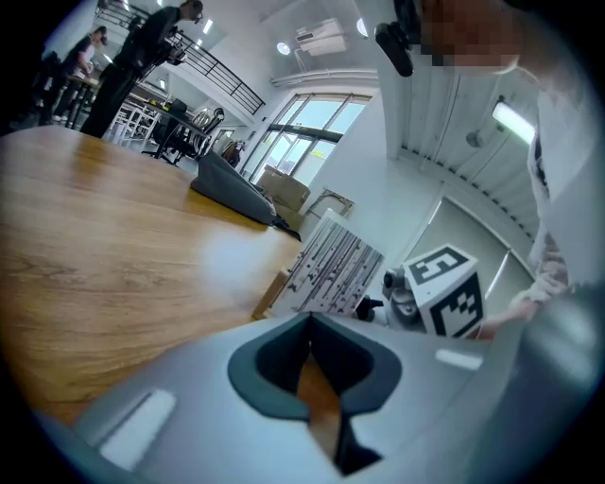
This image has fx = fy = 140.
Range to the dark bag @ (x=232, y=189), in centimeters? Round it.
approx. 41 cm
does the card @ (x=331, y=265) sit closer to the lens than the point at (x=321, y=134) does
yes
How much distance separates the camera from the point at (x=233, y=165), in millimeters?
approx. 4314 mm
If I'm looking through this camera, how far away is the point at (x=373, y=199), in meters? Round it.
approx. 2.25 m
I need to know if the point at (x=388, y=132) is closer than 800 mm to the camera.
no
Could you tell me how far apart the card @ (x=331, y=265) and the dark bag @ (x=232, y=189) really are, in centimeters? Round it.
approx. 42 cm
